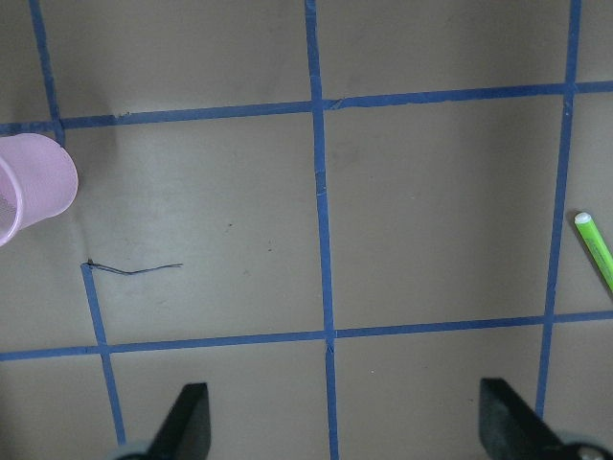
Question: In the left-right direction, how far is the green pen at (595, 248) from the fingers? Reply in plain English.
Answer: Best guess: 10.9 inches right.

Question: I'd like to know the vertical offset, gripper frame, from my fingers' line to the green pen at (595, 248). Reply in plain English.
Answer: 0.3 inches up.

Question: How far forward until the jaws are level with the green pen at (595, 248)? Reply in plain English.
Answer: Around 11.5 inches to go.

